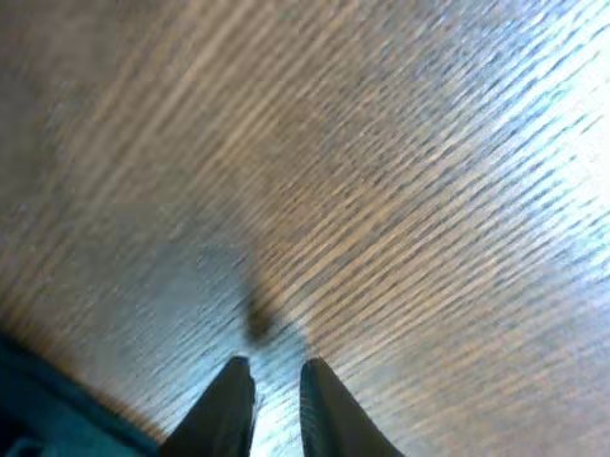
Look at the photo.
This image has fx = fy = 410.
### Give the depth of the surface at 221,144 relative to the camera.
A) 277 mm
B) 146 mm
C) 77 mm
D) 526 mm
C)

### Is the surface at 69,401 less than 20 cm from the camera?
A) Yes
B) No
A)

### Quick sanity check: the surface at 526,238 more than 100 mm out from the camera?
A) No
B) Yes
A)

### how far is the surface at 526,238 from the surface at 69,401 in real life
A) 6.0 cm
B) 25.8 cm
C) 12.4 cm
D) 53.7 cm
C)

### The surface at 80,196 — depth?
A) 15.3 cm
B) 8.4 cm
B)

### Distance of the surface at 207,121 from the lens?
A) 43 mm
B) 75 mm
B)

